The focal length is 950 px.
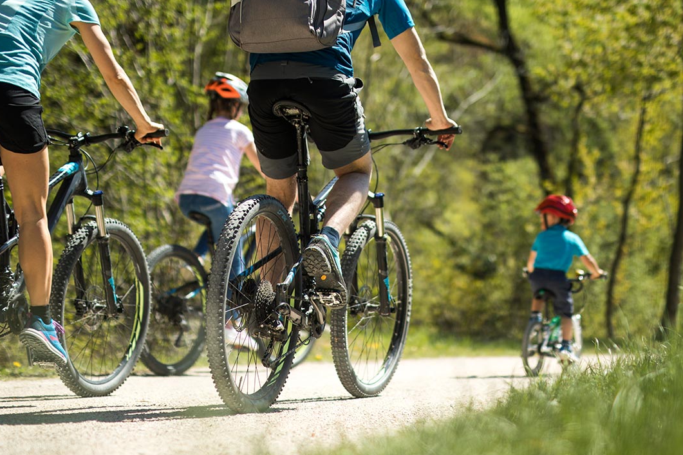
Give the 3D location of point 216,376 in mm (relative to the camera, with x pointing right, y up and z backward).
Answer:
(-542, -649, -4159)

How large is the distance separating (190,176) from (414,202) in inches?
660

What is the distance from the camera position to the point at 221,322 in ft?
13.5

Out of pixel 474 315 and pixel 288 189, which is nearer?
pixel 288 189

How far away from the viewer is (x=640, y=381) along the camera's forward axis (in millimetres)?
3819

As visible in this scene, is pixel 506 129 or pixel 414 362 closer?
pixel 414 362

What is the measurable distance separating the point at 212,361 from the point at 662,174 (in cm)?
2509

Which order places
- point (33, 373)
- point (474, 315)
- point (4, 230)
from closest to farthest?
point (4, 230), point (33, 373), point (474, 315)

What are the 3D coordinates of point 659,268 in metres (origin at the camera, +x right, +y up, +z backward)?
(9.38, -1.22, -27.55)

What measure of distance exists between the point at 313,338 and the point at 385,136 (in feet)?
3.77

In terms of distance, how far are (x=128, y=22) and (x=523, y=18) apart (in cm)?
1699

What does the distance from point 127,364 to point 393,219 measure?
16089mm

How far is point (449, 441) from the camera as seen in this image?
307 centimetres

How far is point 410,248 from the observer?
83.4 feet

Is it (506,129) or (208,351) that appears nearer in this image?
(208,351)

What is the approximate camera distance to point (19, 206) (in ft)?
15.4

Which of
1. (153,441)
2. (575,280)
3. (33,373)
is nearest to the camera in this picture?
(153,441)

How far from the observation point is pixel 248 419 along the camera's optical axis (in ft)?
13.4

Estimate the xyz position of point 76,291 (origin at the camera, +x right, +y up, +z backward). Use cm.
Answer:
(-149, -36, -542)

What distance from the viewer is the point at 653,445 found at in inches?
112

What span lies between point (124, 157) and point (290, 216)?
16.5ft

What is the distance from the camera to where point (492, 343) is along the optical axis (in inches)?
809

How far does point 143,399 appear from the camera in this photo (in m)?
5.37
